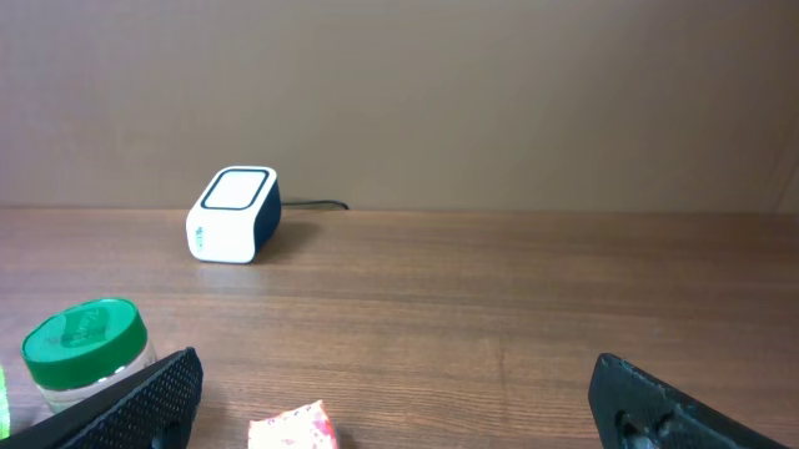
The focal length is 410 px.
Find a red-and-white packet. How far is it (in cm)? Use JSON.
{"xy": [297, 429], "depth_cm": 25.5}
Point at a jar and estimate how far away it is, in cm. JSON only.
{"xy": [88, 348], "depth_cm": 25.1}
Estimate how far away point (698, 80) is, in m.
0.518
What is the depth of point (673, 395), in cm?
7.0
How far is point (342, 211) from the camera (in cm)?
63.2
